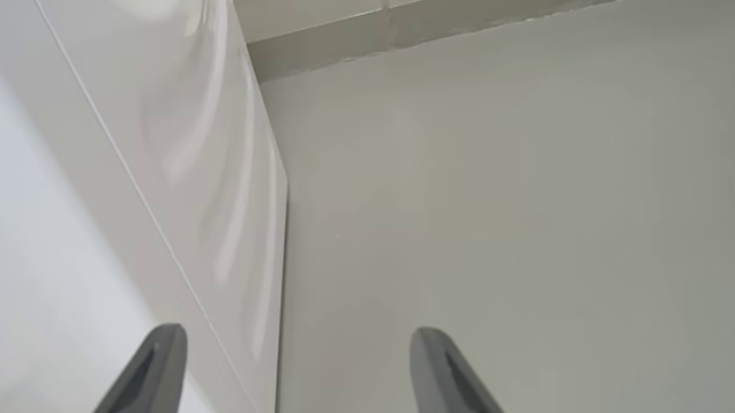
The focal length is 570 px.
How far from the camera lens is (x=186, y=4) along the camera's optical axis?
40.8cm

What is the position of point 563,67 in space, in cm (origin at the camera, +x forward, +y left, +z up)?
(78.8, -25.2, 18.0)

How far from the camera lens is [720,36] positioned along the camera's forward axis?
768 millimetres

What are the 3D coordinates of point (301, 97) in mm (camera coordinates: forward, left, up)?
(864, 101, 167)

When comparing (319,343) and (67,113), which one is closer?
(67,113)

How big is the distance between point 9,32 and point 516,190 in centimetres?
51.4

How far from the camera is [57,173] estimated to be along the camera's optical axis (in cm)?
20.7

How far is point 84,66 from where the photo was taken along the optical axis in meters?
0.241

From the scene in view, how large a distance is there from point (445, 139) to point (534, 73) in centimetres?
17.3

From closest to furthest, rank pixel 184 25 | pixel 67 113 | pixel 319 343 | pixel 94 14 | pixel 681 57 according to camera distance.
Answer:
pixel 67 113, pixel 94 14, pixel 184 25, pixel 319 343, pixel 681 57

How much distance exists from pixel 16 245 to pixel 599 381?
15.72 inches

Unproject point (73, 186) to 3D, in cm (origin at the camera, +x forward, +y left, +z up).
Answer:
(21.5, 12.0, 0.9)

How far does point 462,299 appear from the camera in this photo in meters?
0.515

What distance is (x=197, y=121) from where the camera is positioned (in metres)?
0.386

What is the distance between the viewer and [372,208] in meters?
0.640

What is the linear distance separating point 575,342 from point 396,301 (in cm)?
15.1

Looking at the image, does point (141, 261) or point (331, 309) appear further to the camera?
point (331, 309)

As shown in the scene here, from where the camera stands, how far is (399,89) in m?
0.827

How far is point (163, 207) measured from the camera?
0.986 feet

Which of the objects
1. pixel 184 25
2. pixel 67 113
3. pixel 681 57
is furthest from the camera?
pixel 681 57

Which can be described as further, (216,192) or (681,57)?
(681,57)

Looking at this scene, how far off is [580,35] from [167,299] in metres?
0.746

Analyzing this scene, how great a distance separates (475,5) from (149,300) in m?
0.764
